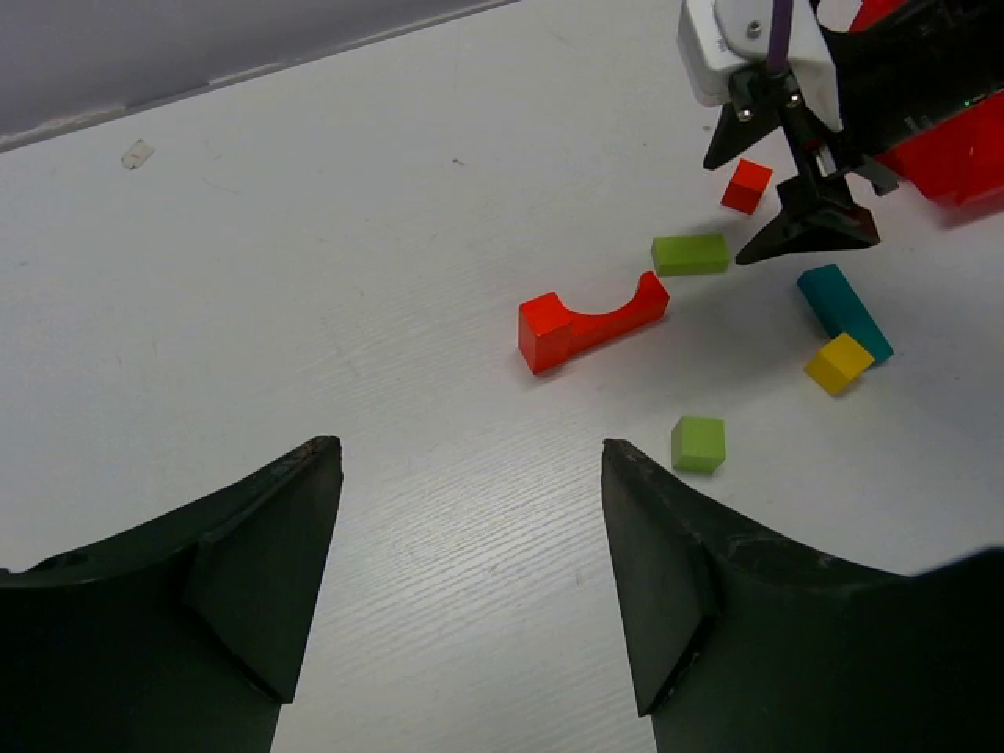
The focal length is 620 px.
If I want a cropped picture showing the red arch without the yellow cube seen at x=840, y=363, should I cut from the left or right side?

Right.

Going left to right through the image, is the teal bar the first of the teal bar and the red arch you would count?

No.

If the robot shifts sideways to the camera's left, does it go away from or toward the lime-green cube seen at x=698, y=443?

Away from.

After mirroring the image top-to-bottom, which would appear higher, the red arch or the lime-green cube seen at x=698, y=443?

The lime-green cube.

